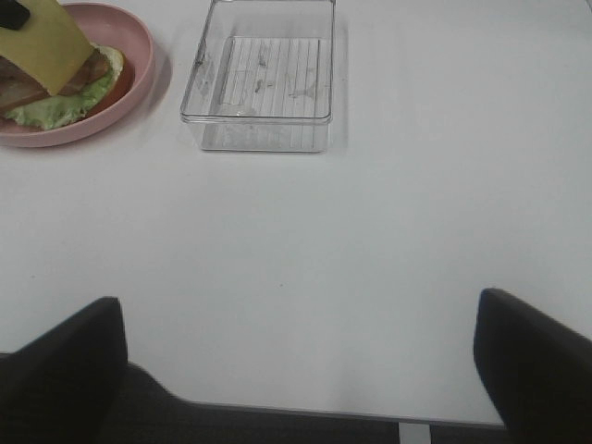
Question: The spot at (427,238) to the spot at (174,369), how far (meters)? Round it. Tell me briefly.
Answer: It comes to 0.22 meters.

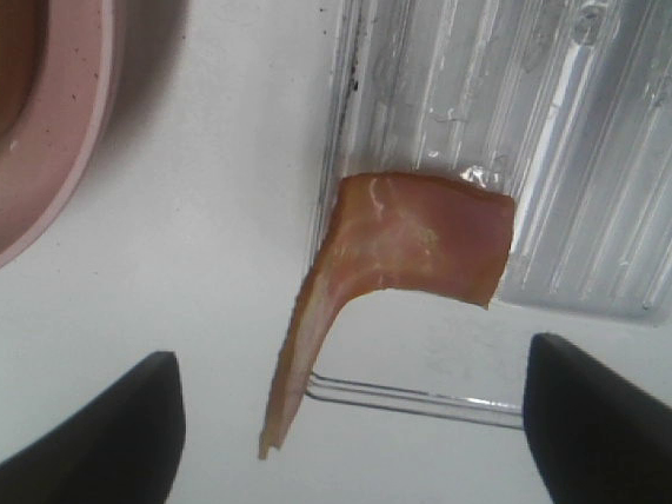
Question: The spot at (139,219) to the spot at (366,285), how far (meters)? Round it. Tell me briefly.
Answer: It comes to 0.08 meters.

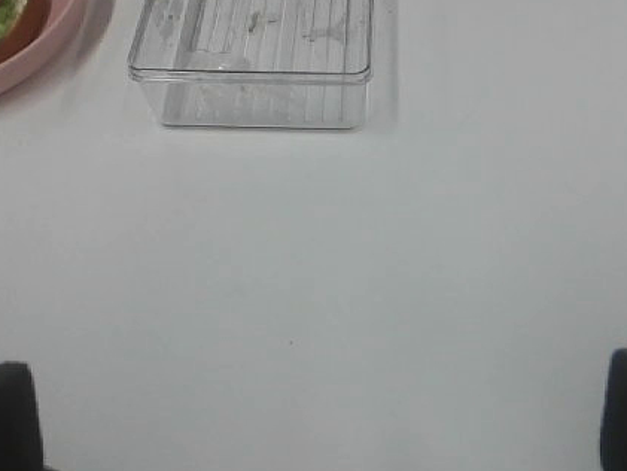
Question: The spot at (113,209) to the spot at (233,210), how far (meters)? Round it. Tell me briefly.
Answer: It comes to 0.07 meters.

